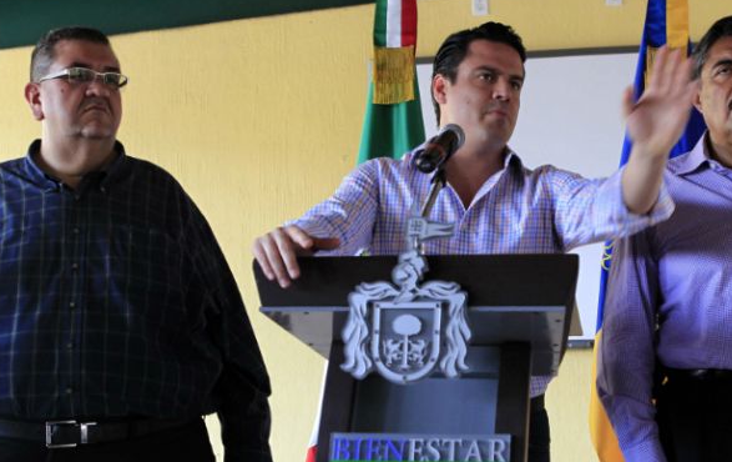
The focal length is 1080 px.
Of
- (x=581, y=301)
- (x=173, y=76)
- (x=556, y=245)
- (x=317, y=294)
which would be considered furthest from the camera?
(x=173, y=76)

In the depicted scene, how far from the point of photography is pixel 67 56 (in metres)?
2.45

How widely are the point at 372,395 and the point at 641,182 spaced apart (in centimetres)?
57

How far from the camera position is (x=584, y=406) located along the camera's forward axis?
451 centimetres

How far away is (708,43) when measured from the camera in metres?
2.29

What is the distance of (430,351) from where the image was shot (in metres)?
1.59

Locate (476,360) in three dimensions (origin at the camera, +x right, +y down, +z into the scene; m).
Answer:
(0.17, 0.20, 1.68)

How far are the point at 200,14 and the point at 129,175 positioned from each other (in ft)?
9.96

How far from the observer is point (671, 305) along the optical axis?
216cm

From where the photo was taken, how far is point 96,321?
7.37ft

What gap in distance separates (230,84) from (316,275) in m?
3.68

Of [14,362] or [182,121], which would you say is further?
[182,121]

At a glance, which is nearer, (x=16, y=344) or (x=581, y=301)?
(x=16, y=344)

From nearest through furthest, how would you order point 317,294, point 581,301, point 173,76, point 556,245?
1. point 317,294
2. point 556,245
3. point 581,301
4. point 173,76

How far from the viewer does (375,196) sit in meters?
2.22

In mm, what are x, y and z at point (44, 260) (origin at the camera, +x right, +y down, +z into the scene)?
(-669, 61, 2279)

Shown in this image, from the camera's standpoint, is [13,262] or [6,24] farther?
[6,24]

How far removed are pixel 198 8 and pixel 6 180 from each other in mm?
3105

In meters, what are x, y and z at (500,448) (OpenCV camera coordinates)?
(0.20, 0.32, 1.57)

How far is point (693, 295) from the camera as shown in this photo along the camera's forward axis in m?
2.12

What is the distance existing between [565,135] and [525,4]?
0.63 m

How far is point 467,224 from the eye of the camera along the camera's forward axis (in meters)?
2.15

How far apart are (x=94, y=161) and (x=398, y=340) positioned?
1.08 metres
